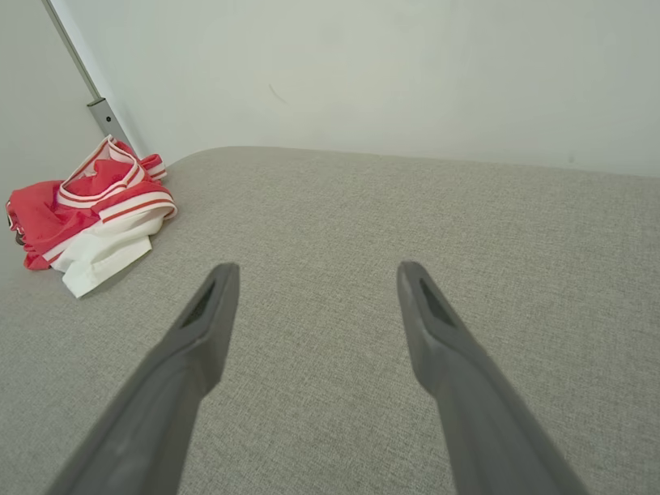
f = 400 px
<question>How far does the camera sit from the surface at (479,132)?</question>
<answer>20.4 inches</answer>
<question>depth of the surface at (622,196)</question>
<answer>11.5 inches</answer>
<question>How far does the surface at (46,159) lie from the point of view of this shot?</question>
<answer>32.9 inches</answer>
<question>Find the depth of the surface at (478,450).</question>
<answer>2.6 inches</answer>
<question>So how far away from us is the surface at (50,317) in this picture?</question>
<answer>13.0 inches</answer>
